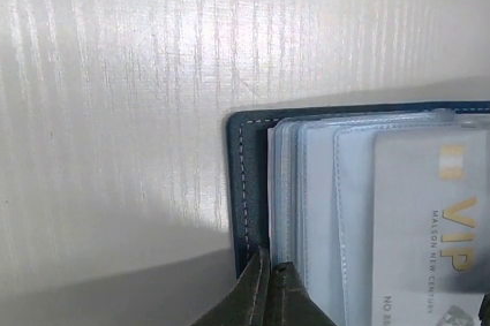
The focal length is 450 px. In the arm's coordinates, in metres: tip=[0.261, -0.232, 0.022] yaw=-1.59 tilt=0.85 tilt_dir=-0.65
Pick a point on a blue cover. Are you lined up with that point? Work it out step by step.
Blue cover: at (247, 126)
Going straight down, the gripper lands at: (267, 265)
Gap right in the picture ≈ -0.008 m
Gap up in the picture ≈ 0.047 m
Picture right, in the arm's axes = (cos(yaw), sin(yaw)) = (cos(-1.59), sin(-1.59)) = (-0.019, -1.000)
Picture up, in the arm's axes = (-sin(yaw), cos(yaw)) = (1.000, -0.019)
Move = gap right · picture right + gap up · picture up = -0.008 · (-0.019, -1.000) + 0.047 · (1.000, -0.019) = (0.047, 0.007) m
Goal = tip + move = (0.261, -0.232) + (0.047, 0.007) = (0.308, -0.225) m
Length of the move = √(0.047² + 0.007²) = 0.048 m
Lined up (within 0.02 m)? 0.048 ≥ 0.02, so no
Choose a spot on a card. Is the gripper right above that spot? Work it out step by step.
Card: at (447, 183)
Going straight down, the gripper lands at: (267, 265)
Gap right in the picture ≈ 0.047 m
Gap up in the picture ≈ 0.029 m
Picture right, in the arm's axes = (cos(yaw), sin(yaw)) = (cos(-1.59), sin(-1.59)) = (-0.019, -1.000)
Picture up, in the arm's axes = (-sin(yaw), cos(yaw)) = (1.000, -0.019)
Move = gap right · picture right + gap up · picture up = 0.047 · (-0.019, -1.000) + 0.029 · (1.000, -0.019) = (0.028, -0.048) m
Goal = tip + move = (0.261, -0.232) + (0.028, -0.048) = (0.289, -0.280) m
Length of the move = √(0.028² + (-0.048)²) = 0.056 m
Lined up (within 0.02 m)? 0.056 ≥ 0.02, so no
